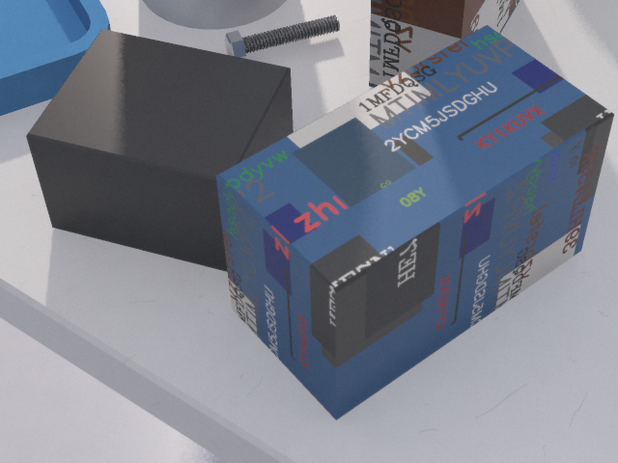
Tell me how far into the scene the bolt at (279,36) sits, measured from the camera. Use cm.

51.7 centimetres

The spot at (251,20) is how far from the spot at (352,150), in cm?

17.9 centimetres

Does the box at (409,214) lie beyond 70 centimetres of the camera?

no

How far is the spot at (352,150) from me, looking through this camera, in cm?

37.6 centimetres

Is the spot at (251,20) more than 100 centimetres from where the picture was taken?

no

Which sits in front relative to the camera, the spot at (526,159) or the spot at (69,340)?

the spot at (526,159)

